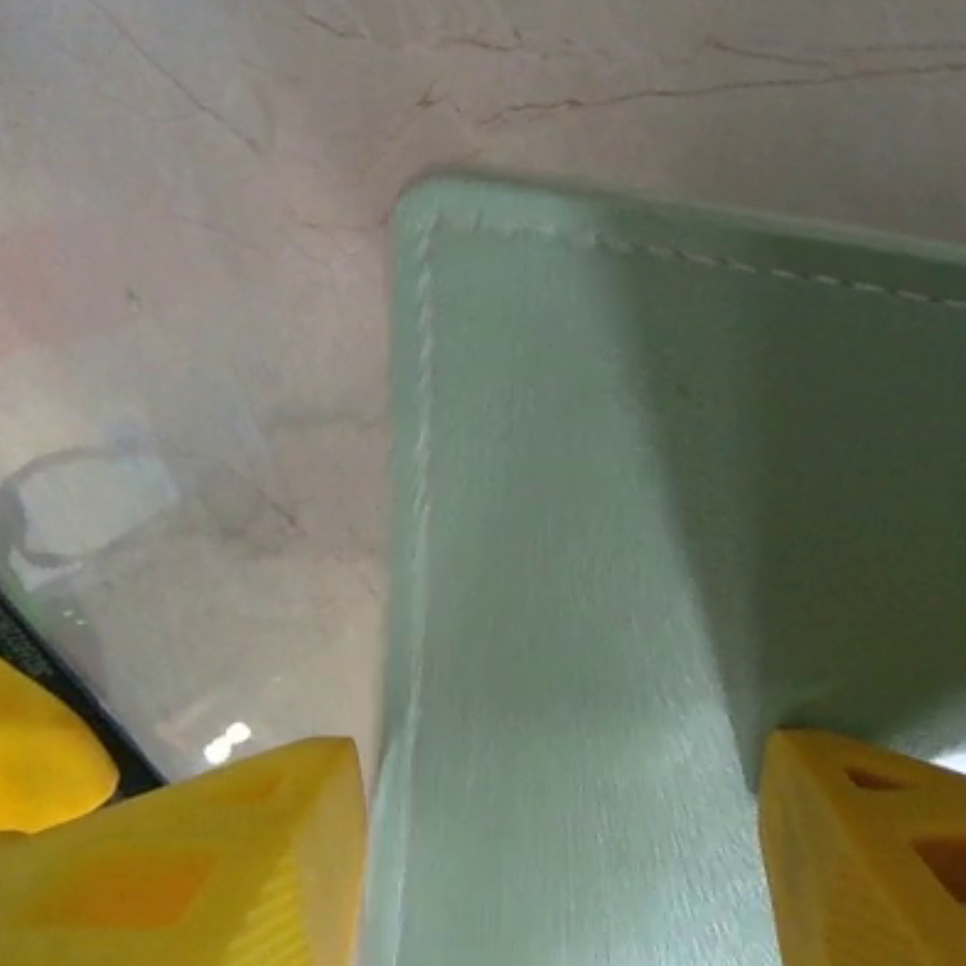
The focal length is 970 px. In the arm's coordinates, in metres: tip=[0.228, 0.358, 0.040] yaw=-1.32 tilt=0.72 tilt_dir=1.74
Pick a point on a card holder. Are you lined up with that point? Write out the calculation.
Card holder: at (753, 421)
Going straight down, the gripper lands at: (696, 670)
Error right in the image ≈ 0.005 m
Error up in the image ≈ 0.033 m
Image right, in the arm's axes = (cos(yaw), sin(yaw)) = (cos(-1.32), sin(-1.32)) = (0.248, -0.969)
Image up, in the arm's axes = (-sin(yaw), cos(yaw)) = (0.969, 0.248)
Move = error right × image right + error up × image up = 0.005 × (0.248, -0.969) + 0.033 × (0.969, 0.248) = (0.033, 0.003) m
Target = tip + move = (0.228, 0.358) + (0.033, 0.003) = (0.261, 0.361) m
Length of the move = √(0.033² + 0.003²) = 0.033 m
Lined up (within 0.02 m)? 0.033 ≥ 0.02, so no
